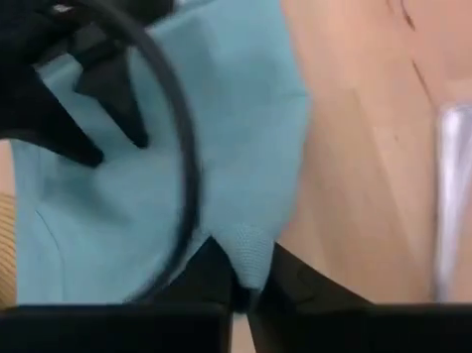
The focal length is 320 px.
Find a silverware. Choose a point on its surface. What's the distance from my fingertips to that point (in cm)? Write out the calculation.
Where the fingertips would meet: at (234, 235), depth ~ 10.9 cm
Silverware: at (451, 188), depth ~ 16.4 cm
Ahead = object depth - fingertip depth = 16.4 - 10.9 = 5.5 cm
Right of the fingertips ~ 11.7 cm
Down from the fingertips ~ -1.4 cm
Distance = sqrt(ahead**2 + right**2 + down**2) = sqrt(5.5**2 + 11.7**2 + (-1.4)**2) = 13.0 cm
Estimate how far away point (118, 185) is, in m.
0.23
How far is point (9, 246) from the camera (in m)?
0.25
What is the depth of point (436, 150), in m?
0.17
